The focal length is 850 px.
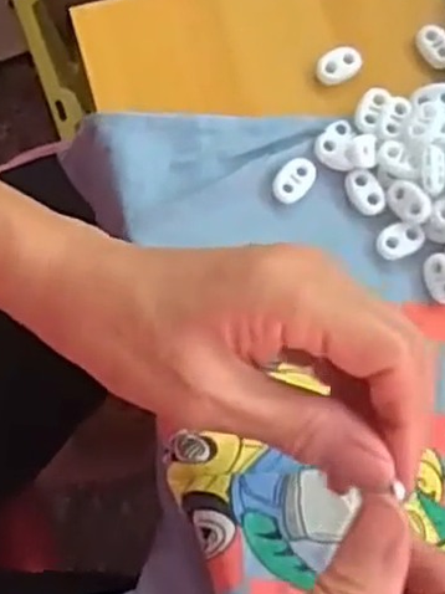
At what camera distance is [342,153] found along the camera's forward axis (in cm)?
38.6

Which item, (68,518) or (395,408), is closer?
(395,408)

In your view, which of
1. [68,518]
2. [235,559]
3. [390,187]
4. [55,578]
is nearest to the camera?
[235,559]

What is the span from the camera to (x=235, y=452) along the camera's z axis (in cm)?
35.8

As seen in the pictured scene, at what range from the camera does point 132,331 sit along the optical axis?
10.54 inches

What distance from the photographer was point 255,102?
1.358 feet

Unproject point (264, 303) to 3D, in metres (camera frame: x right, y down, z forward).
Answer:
(0.013, 0.002, 0.258)

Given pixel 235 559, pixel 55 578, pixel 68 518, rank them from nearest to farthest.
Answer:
1. pixel 235 559
2. pixel 55 578
3. pixel 68 518

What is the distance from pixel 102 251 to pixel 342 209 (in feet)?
0.46

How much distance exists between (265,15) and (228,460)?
213 millimetres

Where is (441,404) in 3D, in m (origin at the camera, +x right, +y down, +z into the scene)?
(0.095, 0.047, 0.367)

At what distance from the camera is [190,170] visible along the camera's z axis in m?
0.39

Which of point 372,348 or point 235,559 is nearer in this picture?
point 372,348

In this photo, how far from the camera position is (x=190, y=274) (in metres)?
0.27

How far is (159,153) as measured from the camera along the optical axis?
0.39 metres

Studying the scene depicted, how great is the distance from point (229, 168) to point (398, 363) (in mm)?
164

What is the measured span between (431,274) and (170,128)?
0.446ft

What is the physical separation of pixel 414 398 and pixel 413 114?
0.567ft

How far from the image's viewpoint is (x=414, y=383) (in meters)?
0.25

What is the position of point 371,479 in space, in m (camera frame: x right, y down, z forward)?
(0.046, 0.056, 0.262)

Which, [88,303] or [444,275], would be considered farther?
[444,275]

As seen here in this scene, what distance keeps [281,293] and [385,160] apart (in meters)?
0.15

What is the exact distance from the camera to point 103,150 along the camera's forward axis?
0.39 metres
